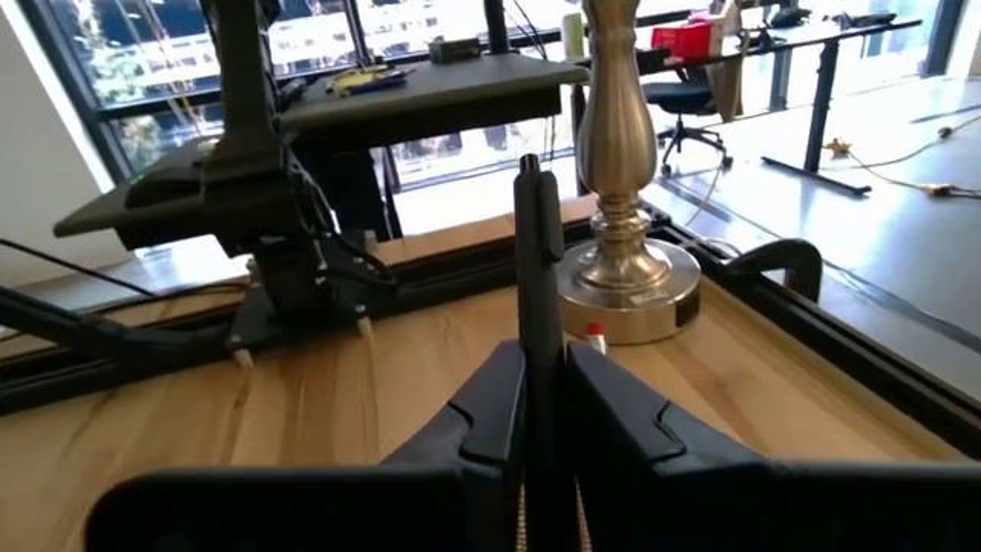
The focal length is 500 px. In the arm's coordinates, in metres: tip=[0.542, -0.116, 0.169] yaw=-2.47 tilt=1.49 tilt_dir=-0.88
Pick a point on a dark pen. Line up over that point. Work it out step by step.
Dark pen: at (537, 261)
Spot straight below the gripper: (548, 362)
Gap right in the image ≈ 0.000 m
Gap up in the image ≈ 0.013 m
Image right, in the arm's axes = (cos(yaw), sin(yaw)) = (cos(-2.47), sin(-2.47)) = (-0.783, -0.622)
Image up, in the arm's axes = (-sin(yaw), cos(yaw)) = (0.622, -0.783)
Move = gap right × image right + gap up × image up = 0.000 × (-0.783, -0.622) + 0.013 × (0.622, -0.783) = (0.008, -0.010) m
Goal = tip + move = (0.542, -0.116) + (0.008, -0.010) = (0.550, -0.126) m
Distance to move = √(0.008² + (-0.010)²) = 0.013 m
Lined up before the move (within 0.02 m)? 0.013 < 0.02, so yes
